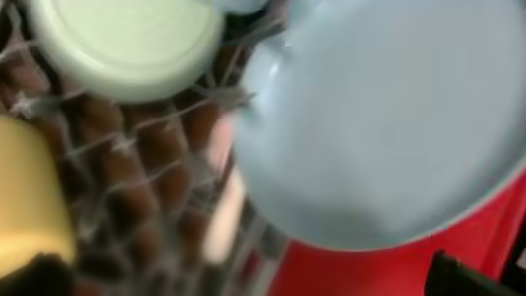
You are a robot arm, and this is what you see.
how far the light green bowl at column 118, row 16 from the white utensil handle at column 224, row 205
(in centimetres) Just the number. 15.2
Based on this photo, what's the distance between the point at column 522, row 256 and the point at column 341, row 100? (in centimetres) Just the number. 35.9
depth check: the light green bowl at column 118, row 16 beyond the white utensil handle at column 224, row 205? No
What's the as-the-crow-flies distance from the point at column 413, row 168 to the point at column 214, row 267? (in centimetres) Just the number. 18.2
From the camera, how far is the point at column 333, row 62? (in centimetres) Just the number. 24.5
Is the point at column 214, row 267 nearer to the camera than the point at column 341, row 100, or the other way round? point at column 341, row 100
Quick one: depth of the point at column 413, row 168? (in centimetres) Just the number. 18.8
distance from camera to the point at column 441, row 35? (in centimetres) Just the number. 19.6
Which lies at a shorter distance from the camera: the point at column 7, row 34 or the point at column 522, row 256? point at column 7, row 34
